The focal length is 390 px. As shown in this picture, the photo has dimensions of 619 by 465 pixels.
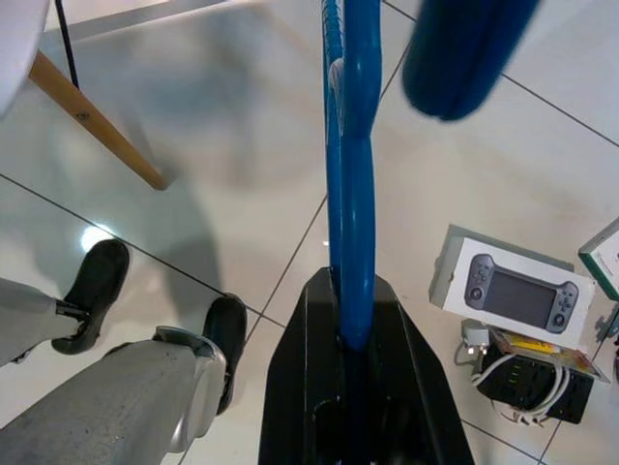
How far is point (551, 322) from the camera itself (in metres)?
0.617

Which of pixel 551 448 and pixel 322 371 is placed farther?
pixel 551 448

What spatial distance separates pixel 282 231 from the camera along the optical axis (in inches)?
25.13

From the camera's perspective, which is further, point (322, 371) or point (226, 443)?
point (226, 443)

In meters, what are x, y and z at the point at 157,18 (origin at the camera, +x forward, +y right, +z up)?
(0.604, -0.239, 0.318)

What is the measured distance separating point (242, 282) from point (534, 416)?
1.696 ft

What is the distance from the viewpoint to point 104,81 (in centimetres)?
59.9

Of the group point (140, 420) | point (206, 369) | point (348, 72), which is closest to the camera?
point (348, 72)

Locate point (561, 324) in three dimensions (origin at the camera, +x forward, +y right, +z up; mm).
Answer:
(618, 389, -153)

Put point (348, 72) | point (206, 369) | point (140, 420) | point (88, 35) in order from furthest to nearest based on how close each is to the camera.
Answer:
1. point (88, 35)
2. point (206, 369)
3. point (140, 420)
4. point (348, 72)

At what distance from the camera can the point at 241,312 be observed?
0.615 meters

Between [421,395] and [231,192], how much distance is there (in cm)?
59.1

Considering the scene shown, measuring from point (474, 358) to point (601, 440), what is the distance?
0.890ft

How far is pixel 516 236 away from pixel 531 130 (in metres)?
0.184

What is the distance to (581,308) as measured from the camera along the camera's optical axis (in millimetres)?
623

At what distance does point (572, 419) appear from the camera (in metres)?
0.638

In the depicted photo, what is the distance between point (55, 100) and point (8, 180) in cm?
33.0

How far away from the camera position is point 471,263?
60.9 cm

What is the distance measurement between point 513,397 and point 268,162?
21.03 inches

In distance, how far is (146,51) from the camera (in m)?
0.605

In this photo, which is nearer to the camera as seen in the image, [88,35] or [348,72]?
[348,72]

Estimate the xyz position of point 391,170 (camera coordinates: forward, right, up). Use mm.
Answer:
(645, 128, 90)

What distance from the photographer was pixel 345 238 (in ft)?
0.216
